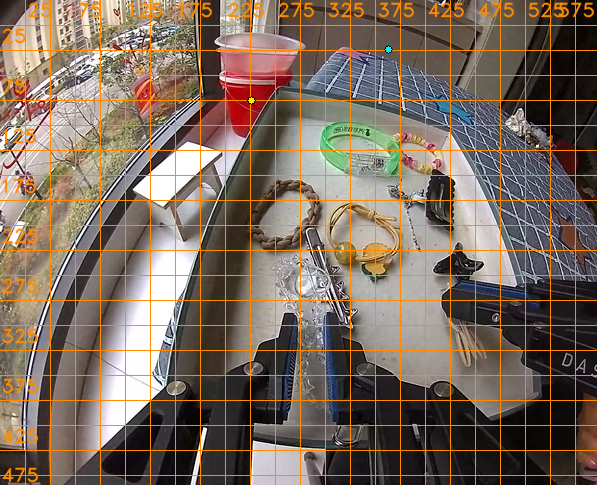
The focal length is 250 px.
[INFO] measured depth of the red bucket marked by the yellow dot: 0.949 meters
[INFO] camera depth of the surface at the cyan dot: 1.059 meters
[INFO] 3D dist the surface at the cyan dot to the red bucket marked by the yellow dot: 0.876 meters
